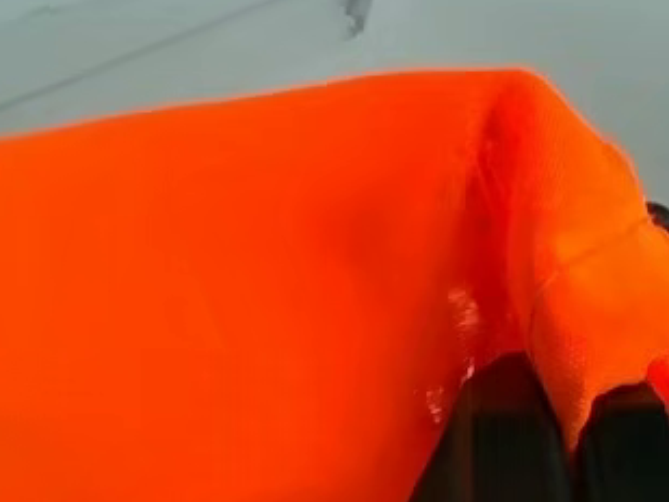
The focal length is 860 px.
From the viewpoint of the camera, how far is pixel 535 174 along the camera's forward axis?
8.9cm

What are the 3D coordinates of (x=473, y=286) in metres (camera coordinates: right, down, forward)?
(0.017, 0.004, 0.101)

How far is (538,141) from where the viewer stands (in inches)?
3.65

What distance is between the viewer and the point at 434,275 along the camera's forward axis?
0.348 ft

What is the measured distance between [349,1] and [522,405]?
0.738 feet

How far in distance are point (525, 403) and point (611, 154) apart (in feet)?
0.118

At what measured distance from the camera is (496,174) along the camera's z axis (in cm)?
10.1

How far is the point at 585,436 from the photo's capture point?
68 millimetres

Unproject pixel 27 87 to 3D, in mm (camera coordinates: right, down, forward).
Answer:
(-78, -42, 237)

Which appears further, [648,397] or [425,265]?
[425,265]

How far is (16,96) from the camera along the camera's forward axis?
23.4 cm

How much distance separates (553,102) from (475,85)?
1.4 centimetres

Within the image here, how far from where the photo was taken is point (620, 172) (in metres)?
0.090

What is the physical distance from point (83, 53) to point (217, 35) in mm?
37

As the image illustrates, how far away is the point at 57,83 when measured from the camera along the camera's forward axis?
9.43 inches

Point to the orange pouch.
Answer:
(141, 423)
